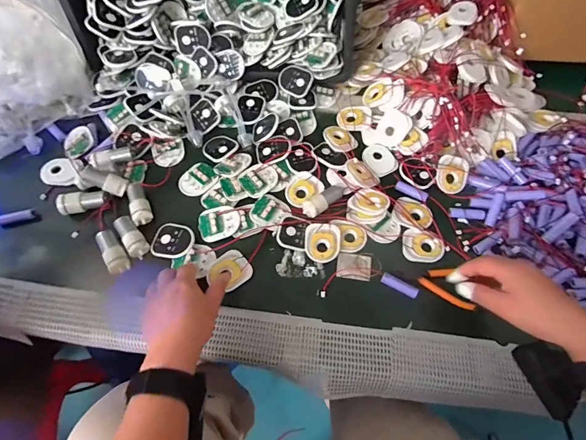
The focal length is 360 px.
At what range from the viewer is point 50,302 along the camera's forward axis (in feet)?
1.600

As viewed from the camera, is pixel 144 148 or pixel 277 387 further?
pixel 277 387

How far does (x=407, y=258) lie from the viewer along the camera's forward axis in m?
0.506

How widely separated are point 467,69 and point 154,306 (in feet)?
1.822

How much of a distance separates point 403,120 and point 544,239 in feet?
0.876

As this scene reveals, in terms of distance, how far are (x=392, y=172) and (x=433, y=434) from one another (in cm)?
38.7

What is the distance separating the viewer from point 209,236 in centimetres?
52.2

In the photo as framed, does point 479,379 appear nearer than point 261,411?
Yes

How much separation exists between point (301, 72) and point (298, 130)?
109 millimetres

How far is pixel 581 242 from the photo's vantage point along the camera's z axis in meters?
0.468

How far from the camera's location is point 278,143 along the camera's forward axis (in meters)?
0.581

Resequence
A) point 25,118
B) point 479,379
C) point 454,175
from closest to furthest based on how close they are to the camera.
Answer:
point 479,379, point 454,175, point 25,118

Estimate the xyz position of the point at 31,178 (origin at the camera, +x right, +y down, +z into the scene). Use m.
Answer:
(-0.401, -0.064, 0.583)

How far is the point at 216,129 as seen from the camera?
62.2 centimetres

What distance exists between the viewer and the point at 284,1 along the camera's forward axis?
629 mm

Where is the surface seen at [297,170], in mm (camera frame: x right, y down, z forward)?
(7, -78, 572)

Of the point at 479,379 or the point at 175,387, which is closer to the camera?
the point at 175,387

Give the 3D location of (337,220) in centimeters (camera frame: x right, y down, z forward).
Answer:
(6.6, 0.0, 52.9)

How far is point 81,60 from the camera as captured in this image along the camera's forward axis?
0.635 meters

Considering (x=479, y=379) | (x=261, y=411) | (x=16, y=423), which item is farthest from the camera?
(x=261, y=411)

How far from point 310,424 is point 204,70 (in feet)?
3.174

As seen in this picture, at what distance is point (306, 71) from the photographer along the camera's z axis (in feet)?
2.050

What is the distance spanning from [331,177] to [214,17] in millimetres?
344
